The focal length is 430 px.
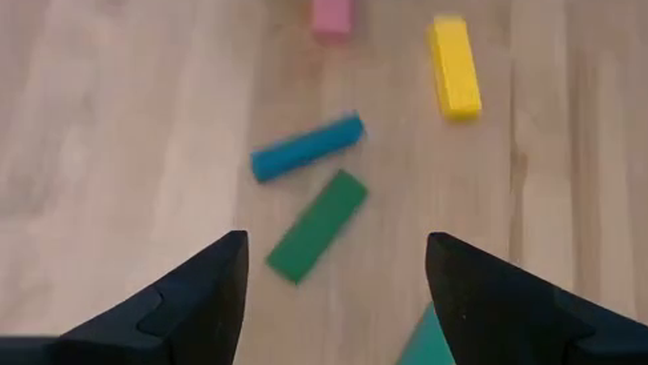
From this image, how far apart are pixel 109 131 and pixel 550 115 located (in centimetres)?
31.2

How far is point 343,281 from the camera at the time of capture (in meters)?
0.271

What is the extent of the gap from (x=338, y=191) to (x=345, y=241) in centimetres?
3.4

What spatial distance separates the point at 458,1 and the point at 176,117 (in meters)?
0.232

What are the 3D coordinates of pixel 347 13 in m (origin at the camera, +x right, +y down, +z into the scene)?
(0.016, -0.117, 0.301)

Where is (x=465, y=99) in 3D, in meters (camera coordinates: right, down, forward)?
(0.097, -0.057, 0.303)

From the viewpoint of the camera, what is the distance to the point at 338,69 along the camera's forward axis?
30.5cm

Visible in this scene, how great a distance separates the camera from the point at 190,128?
0.898 ft

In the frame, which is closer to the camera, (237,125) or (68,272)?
(68,272)

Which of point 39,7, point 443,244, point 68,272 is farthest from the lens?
point 39,7

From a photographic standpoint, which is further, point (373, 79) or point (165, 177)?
point (373, 79)

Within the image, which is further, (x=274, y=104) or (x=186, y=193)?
(x=274, y=104)

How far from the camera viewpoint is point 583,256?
0.309 m

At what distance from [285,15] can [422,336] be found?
23.3 cm

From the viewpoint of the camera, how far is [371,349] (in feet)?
0.870

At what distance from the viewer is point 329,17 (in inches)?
11.70

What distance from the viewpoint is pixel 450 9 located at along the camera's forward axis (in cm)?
33.6

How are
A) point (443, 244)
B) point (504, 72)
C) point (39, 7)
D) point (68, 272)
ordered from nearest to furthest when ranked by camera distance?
point (443, 244) < point (68, 272) < point (39, 7) < point (504, 72)

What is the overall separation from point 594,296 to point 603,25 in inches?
8.58

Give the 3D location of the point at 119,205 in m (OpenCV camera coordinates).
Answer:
(-0.124, 0.014, 0.254)

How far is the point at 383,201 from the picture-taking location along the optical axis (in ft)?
0.947

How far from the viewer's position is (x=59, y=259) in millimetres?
240

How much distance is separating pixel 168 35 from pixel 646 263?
1.217 ft
